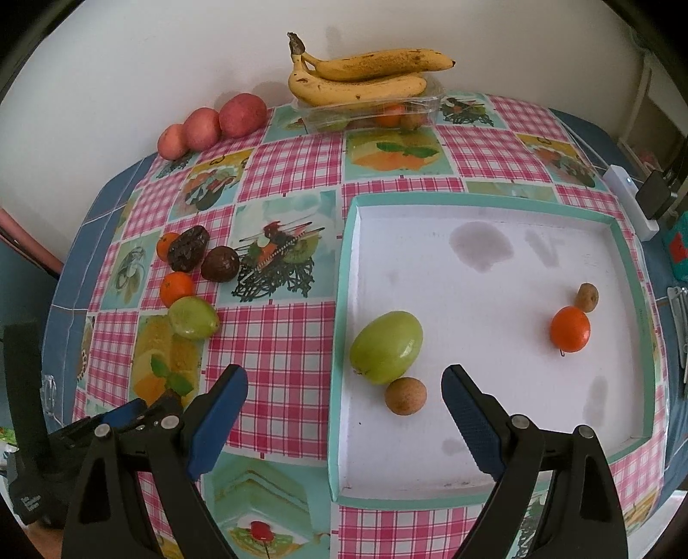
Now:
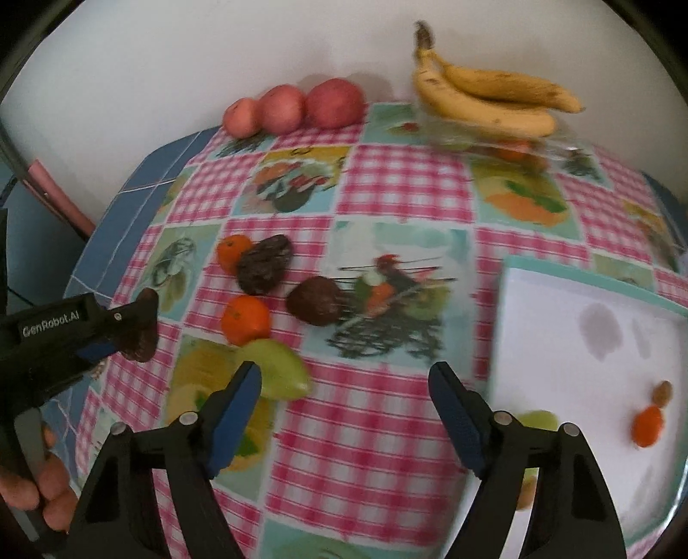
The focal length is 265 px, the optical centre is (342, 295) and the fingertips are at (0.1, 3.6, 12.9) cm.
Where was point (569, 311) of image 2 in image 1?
[439, 234]
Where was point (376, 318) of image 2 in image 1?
[264, 269]
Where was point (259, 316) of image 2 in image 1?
[183, 283]
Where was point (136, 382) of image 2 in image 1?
[110, 366]
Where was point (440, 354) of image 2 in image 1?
[311, 285]
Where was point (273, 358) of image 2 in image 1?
[186, 306]
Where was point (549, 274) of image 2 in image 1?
[399, 204]
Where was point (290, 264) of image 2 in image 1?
[207, 246]
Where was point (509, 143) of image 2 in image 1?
[382, 111]
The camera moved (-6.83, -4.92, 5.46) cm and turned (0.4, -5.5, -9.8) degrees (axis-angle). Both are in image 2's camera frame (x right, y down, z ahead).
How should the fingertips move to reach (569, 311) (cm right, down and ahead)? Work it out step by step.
Match in image 1: (439, 234)
Lens distortion: too large to triangulate
Estimated depth: about 15.2 cm
Right of the camera: about 17.9 cm
Down from the camera: about 1.2 cm
Offset = (right, down, depth) - fingertips = (17.9, 1.2, 15.2) - (0.1, 3.6, 12.9) = (17.8, -2.4, 2.3) cm
Is that point where the fingertips would close? no
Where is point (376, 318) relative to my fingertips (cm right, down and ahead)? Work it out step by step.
Match in image 1: (264, 269)
Lens distortion: small
With the camera's turn undone = (264, 269) rotated by (-0.4, 5.5, 9.8) degrees = (296, 261)
Parallax in x = 296 - 376 = -80 px
Pixels from centre = 296 - 342 = -46 px
Depth = (focal length * move right - pixels from centre * move ahead) / parallax = (265 * (-6.83) - (-46) * 5.46) / (-80) = (-1809.95 - (-251.16)) / (-80) = -1558.79 / (-80) = 19.5 cm
Right of the camera = (x - centre x) * depth / focal length = (376 - 342) * 19.5 / 265 = 2.5 cm
Down from the camera = (y - centre y) * depth / focal length = (318 - 295) * 19.5 / 265 = 1.7 cm
Offset = (right, down, depth) - fingertips = (2.5, 1.7, 19.5) - (0.1, 3.6, 12.9) = (2.4, -1.9, 6.6) cm
Is that point where the fingertips would close? no
